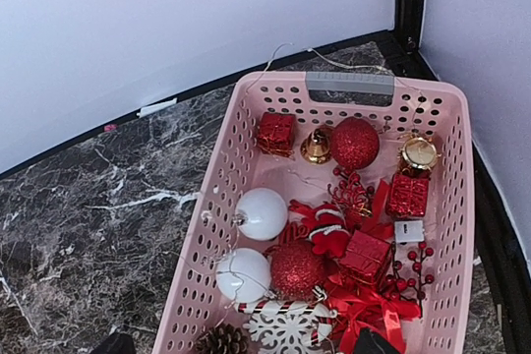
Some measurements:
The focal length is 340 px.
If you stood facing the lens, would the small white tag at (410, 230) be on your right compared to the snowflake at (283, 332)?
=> No.
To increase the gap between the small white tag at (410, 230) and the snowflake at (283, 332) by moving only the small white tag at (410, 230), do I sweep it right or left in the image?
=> Right.
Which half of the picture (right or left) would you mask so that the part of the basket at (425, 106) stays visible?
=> Left.
